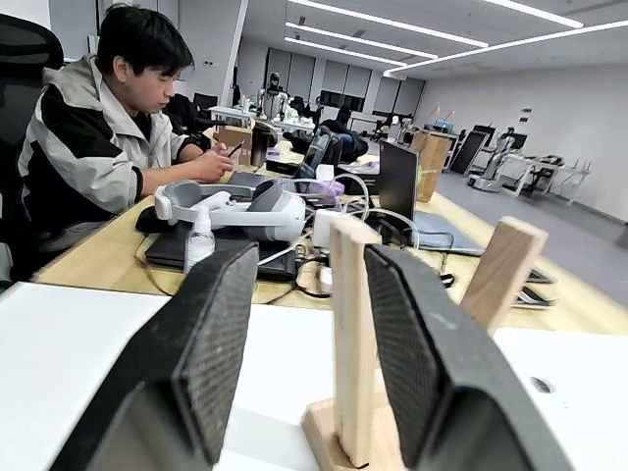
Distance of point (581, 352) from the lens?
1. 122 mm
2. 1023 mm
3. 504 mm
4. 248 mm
3
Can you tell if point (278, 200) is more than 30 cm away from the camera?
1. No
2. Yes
2
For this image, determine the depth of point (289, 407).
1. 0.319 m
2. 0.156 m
1
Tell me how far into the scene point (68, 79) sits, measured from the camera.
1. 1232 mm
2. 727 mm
2
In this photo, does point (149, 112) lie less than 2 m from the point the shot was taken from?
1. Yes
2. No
1
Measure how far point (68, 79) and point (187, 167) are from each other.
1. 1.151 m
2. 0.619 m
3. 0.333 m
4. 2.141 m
3
